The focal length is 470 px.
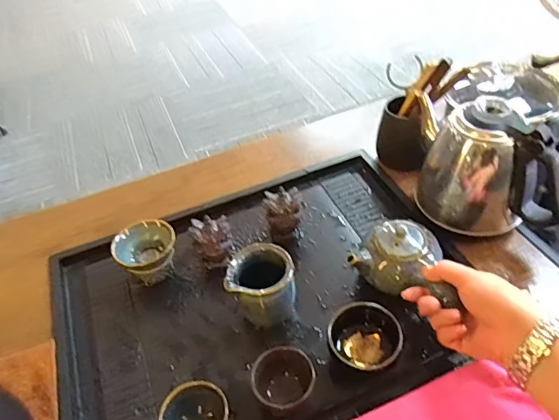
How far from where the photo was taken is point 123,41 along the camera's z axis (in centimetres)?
246.4

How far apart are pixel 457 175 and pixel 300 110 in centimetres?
128.6

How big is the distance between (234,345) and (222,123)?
4.565ft

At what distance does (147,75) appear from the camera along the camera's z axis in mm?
2116

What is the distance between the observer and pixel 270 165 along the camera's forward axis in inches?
29.06

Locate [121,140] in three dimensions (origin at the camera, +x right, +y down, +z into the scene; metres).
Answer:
(-0.591, -0.259, 1.763)

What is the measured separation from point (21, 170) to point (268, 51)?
112.4 centimetres

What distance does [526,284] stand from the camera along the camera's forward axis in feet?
1.763

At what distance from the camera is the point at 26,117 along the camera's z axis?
1.943 m

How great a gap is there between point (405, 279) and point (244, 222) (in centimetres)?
24.4

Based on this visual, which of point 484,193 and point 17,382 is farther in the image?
point 484,193

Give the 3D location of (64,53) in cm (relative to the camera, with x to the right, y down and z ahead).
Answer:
(-108.7, -79.1, 237.3)

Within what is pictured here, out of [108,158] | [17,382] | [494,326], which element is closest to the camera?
[494,326]

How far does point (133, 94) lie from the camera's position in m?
1.994

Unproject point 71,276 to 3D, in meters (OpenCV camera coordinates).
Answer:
(-0.271, 0.086, 0.613)

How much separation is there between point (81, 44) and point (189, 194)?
7.006 ft

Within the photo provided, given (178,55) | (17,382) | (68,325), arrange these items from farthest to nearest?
1. (178,55)
2. (68,325)
3. (17,382)

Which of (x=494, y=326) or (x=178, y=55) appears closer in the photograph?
(x=494, y=326)

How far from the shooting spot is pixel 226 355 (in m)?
0.517

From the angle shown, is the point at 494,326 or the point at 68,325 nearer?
the point at 494,326

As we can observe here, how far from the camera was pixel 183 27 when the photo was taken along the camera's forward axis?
2.507 m

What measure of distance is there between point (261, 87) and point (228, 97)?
147 mm

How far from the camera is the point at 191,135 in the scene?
5.771 ft
